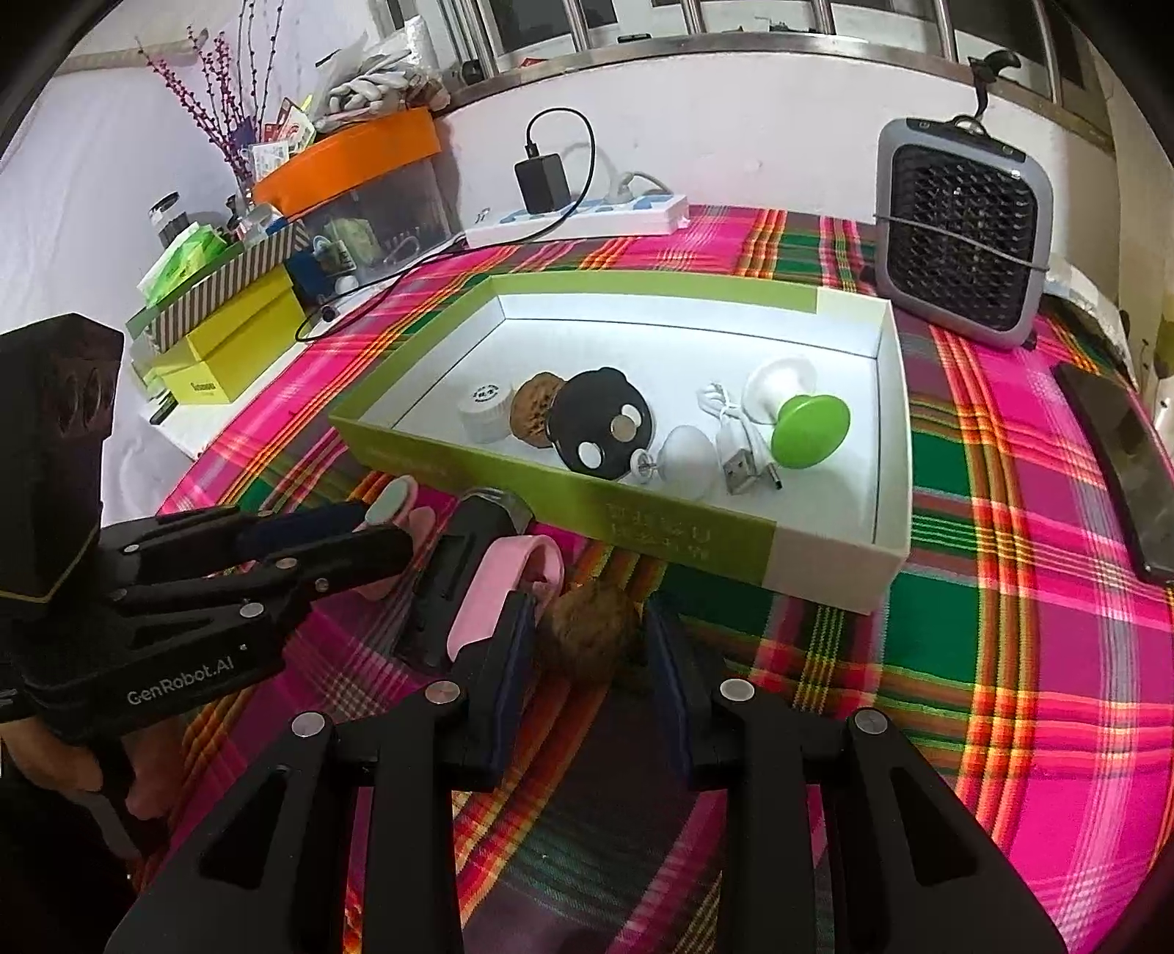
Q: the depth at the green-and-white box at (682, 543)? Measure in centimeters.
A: I'd estimate 13.1cm.
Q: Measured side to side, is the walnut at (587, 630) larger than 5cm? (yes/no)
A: No
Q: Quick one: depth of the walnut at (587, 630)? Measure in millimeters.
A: Its depth is about 109mm.
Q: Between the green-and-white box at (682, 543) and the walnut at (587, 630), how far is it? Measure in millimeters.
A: roughly 41mm
